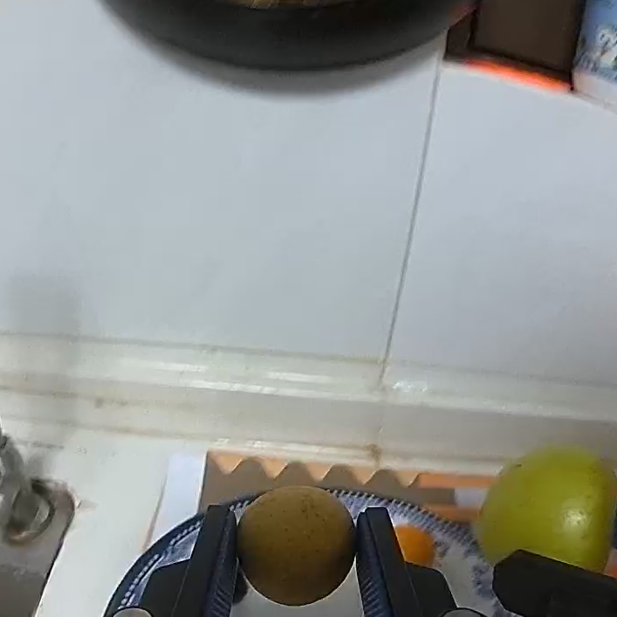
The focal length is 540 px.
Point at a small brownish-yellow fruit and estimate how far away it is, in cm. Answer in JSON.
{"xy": [294, 531], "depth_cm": 10.7}
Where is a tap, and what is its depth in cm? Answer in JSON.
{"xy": [13, 511], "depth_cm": 27.8}
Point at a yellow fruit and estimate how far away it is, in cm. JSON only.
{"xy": [551, 503], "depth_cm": 13.6}
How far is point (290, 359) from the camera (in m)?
0.335
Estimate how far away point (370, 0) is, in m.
0.188
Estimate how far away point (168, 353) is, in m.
0.333
